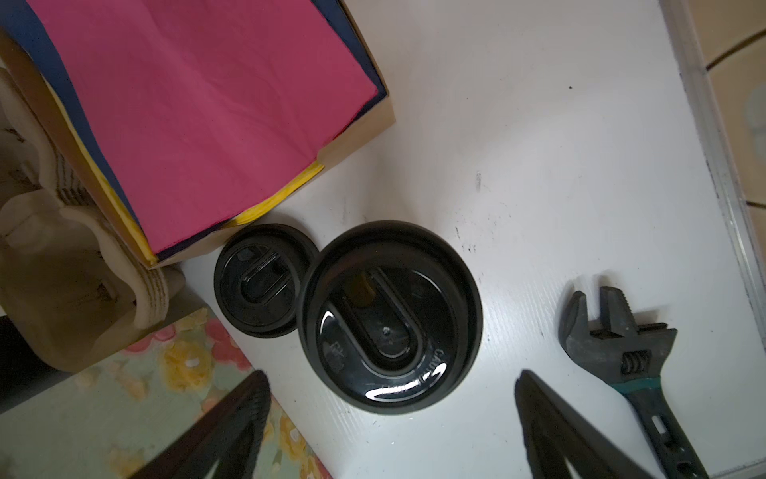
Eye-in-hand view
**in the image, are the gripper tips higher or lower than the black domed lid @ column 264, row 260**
Lower

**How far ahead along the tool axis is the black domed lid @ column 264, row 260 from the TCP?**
4.7 inches

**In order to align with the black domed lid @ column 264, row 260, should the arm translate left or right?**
Left

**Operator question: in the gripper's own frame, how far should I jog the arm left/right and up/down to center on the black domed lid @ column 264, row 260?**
4.0 inches left and 1.0 inches down

